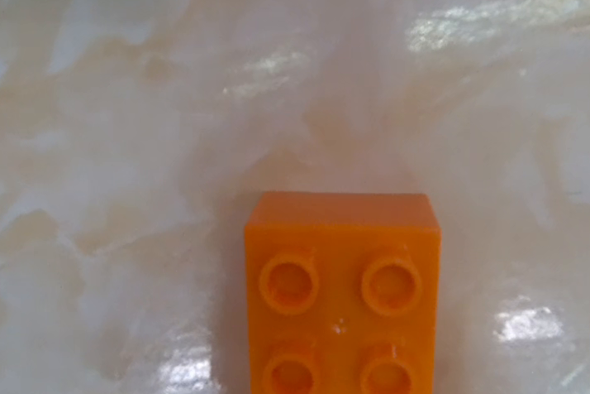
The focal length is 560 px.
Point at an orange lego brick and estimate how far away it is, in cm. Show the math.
Position in the image: (344, 254)
Edge pixels: (248, 302), (435, 305)
Size in pixels = sqrt((435 - 248)^2 + (305 - 302)^2) = 187 px
Physical size ≈ 2.7 cm
Distance from the camera = focal length * physical size / size in pixels = 560 * 2.7 / 187 = 8.1 cm
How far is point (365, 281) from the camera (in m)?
0.078
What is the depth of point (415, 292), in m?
0.079
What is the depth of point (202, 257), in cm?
10.5
